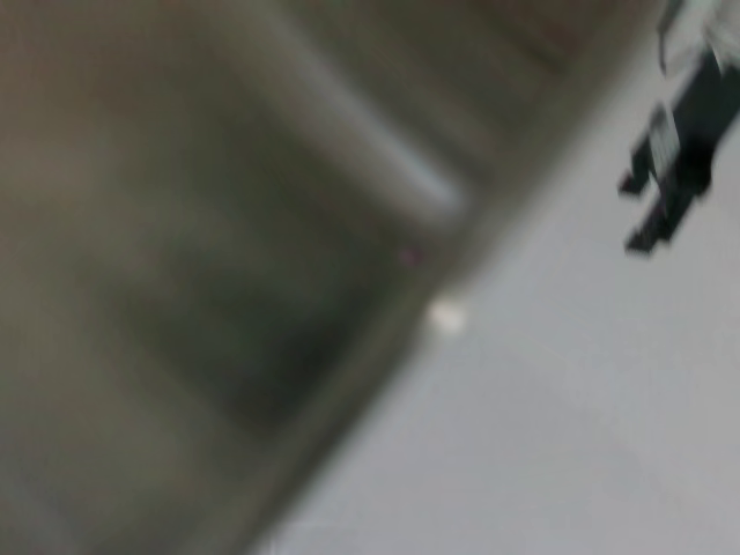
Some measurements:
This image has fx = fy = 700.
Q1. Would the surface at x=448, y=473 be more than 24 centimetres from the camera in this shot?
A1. yes

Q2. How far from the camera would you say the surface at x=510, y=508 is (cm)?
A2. 40.5 centimetres

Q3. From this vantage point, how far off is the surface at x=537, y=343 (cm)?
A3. 41.4 centimetres

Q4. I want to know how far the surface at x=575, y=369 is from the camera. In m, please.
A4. 0.413 metres

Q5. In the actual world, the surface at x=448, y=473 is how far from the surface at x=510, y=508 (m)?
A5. 0.040 metres

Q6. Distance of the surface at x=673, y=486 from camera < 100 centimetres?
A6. yes

